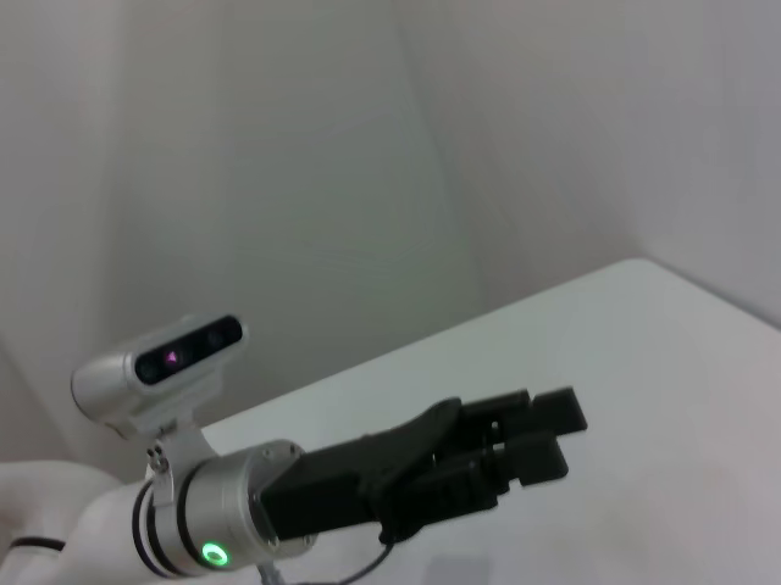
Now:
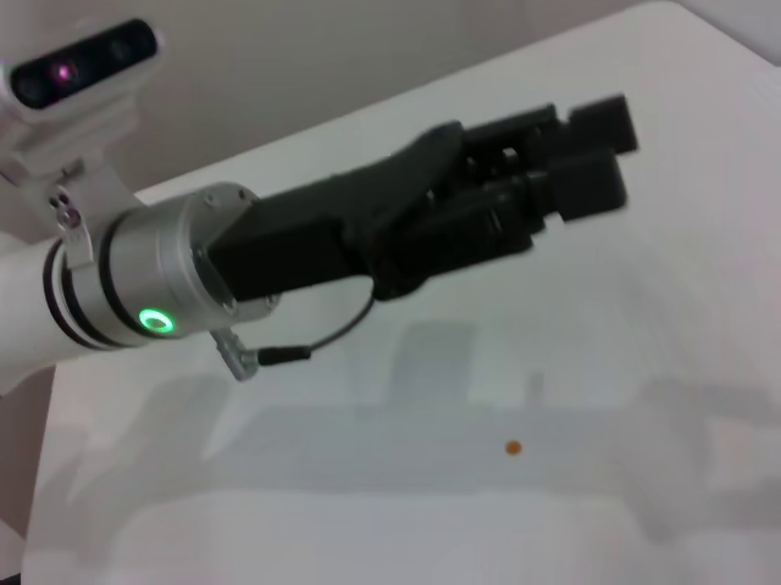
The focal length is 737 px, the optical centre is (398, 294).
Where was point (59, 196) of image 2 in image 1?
[155, 448]
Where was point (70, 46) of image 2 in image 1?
[179, 339]
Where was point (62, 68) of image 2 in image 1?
[172, 354]
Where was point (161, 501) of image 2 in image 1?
out of view
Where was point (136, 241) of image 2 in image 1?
[207, 486]
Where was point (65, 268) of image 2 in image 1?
[151, 506]
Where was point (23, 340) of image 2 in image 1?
[107, 569]
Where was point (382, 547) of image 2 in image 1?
out of view
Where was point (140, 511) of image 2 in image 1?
out of view
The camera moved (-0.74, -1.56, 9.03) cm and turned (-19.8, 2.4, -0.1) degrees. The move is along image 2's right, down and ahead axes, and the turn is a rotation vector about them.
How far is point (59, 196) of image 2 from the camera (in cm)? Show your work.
In image 1: (155, 448)
Lens distortion: small
Without the rotation = (155, 448) rotated by (19.8, -2.4, 0.1) degrees = (123, 190)
Parallax in x = 123 − 59 = 64 px
Pixels from centre = 123 − 398 = -275 px
Depth = (focal length × move right − pixels from centre × move ahead) / parallax = (737 × (-0.74) − (-275) × 9.03) / 64 = (-545.38 − (-2483.25)) / 64 = 1937.87 / 64 = 30.3 cm
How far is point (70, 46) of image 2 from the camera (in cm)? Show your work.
In image 1: (179, 339)
Lens distortion: small
Without the rotation = (179, 339) rotated by (19.8, -2.4, 0.1) degrees = (135, 77)
Parallax in x = 135 − 70 = 65 px
Pixels from centre = 135 − 398 = -263 px
Depth = (focal length × move right − pixels from centre × move ahead) / parallax = (737 × (-0.74) − (-263) × 9.03) / 65 = (-545.38 − (-2374.89)) / 65 = 1829.51 / 65 = 28.1 cm
